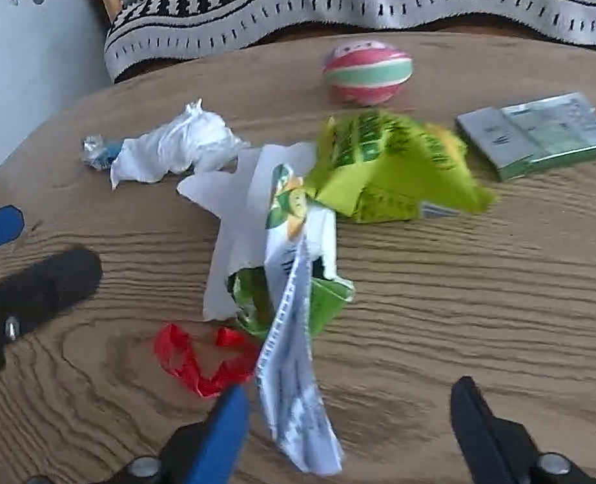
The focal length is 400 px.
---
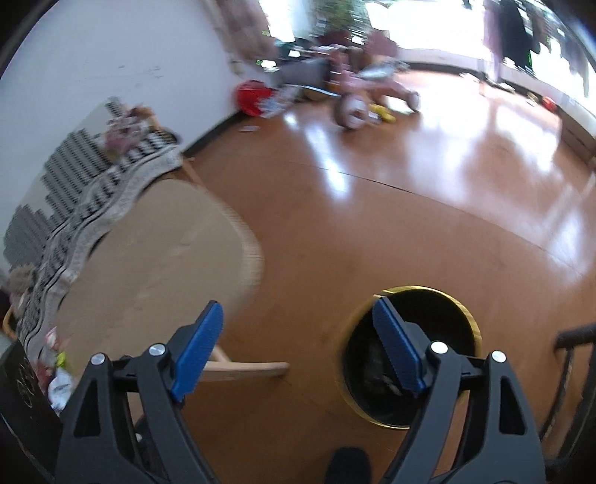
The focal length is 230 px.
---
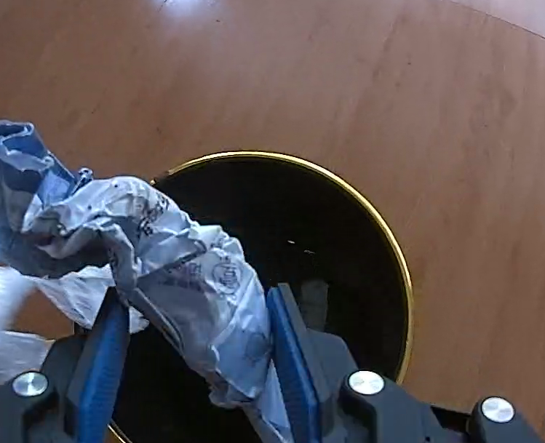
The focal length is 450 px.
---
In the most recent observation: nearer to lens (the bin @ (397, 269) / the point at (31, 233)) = the point at (31, 233)
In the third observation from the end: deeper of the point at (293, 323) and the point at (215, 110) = the point at (215, 110)
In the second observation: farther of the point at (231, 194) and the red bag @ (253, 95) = the red bag @ (253, 95)
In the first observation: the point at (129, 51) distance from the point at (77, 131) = 691 millimeters
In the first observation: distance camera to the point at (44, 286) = 104 millimeters
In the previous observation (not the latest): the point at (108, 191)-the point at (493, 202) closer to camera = the point at (493, 202)
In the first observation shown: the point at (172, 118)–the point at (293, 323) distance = 289 millimeters
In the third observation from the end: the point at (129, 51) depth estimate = 953 millimeters
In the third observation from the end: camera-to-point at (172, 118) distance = 347 millimeters
